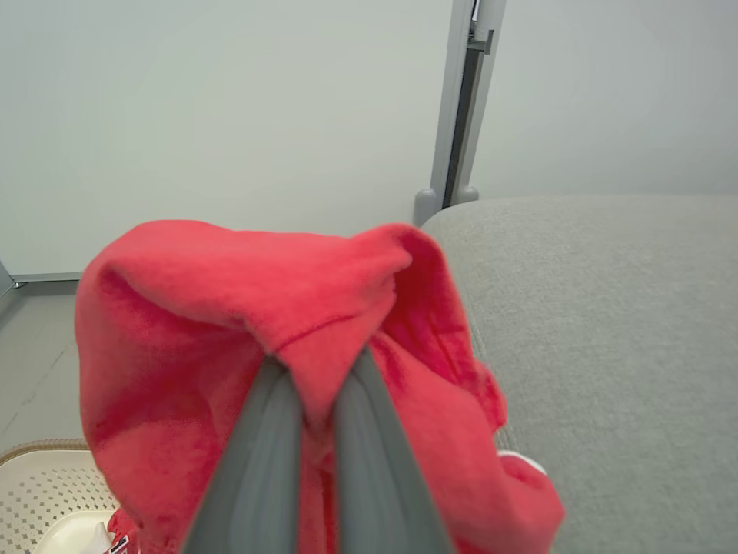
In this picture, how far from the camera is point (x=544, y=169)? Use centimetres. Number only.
73.5
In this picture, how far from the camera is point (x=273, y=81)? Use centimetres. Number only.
58.2
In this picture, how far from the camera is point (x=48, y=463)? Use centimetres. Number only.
39.1
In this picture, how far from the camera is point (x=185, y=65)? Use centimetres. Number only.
54.9
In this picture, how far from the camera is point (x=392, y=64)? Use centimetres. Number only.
59.2
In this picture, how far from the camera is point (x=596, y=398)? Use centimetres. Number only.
23.8
